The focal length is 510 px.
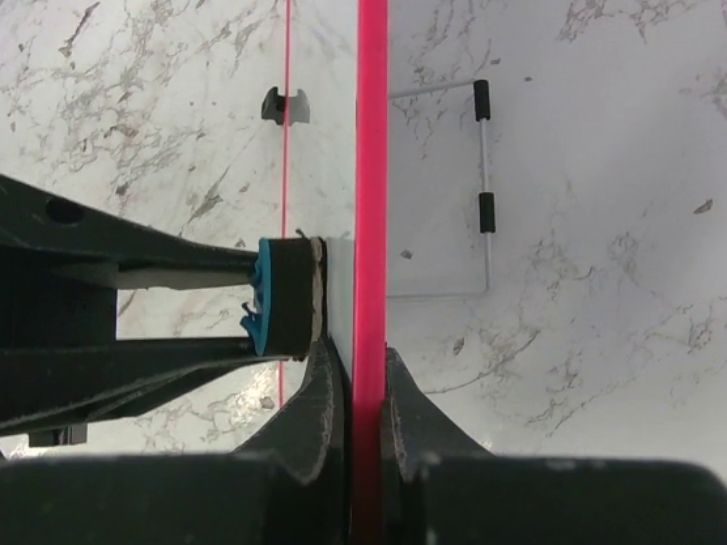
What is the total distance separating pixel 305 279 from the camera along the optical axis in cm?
15.6

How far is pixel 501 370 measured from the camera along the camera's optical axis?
0.33 metres

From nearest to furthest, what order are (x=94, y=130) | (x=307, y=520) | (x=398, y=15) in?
(x=307, y=520) → (x=398, y=15) → (x=94, y=130)

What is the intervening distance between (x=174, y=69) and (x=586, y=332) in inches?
16.03

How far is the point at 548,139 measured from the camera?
34.5cm

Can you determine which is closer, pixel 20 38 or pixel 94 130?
pixel 94 130

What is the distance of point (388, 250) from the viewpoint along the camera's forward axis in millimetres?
371

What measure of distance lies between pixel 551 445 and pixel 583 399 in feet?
0.12

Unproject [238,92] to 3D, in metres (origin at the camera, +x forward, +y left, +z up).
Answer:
(0.437, 0.105, 0.152)

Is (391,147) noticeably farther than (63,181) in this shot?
No

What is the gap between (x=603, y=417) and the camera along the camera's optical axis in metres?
0.31

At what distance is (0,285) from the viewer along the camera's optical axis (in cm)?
15.0

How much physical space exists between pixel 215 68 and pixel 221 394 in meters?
0.28

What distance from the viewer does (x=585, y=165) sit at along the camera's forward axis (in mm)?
335

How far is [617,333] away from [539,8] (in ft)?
0.76

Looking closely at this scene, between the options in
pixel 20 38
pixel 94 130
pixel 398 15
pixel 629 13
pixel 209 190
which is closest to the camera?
pixel 629 13

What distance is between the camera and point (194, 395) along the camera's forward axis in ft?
1.34

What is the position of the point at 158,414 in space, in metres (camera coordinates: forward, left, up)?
(0.417, 0.168, -0.117)

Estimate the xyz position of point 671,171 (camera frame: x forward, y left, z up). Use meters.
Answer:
(0.317, -0.194, 0.063)

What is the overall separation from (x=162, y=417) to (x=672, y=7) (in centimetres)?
47.5

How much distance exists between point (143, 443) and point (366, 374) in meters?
0.39

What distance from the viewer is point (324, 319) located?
0.511 ft

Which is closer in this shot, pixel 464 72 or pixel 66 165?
pixel 464 72
